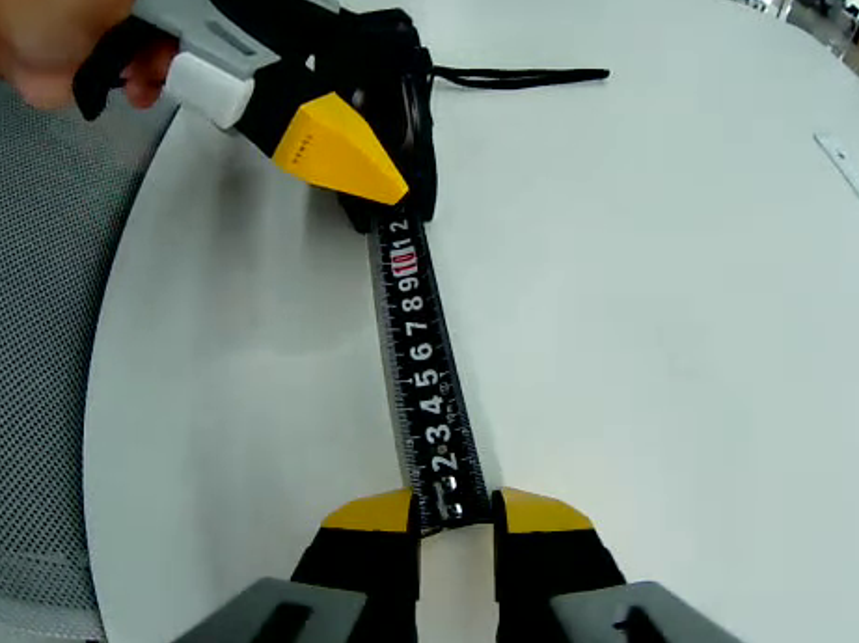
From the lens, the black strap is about 23.4cm away.
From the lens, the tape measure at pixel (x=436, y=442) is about 11.9cm away.
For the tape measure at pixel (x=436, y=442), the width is 2.4cm.
